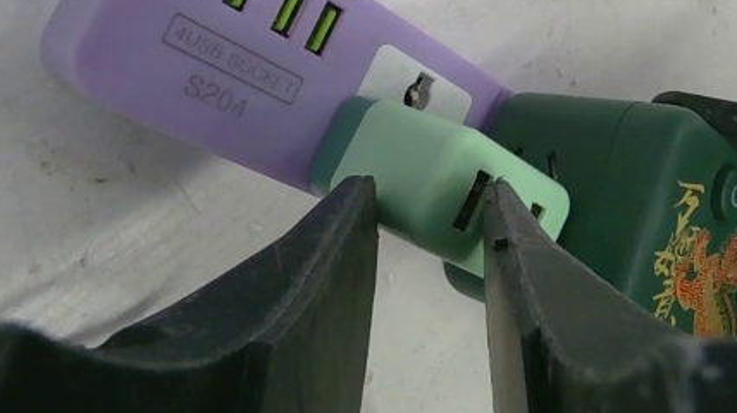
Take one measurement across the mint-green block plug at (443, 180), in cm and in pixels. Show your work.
Real size ≈ 2.5 cm
Endpoints: (411, 242), (471, 129)
Size in pixels = √((471 − 411)² + (242 − 129)²) = 128 px
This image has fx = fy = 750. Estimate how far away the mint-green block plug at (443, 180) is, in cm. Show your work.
Depth = focal length × real size / size in pixels = 750 × 2.5 / 128 = 14.6 cm
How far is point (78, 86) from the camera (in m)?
0.144
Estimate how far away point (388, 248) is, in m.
0.232
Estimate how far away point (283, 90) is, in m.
0.168
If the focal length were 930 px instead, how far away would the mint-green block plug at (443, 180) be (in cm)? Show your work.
Depth = focal length × real size / size in pixels = 930 × 2.5 / 128 = 18.2 cm
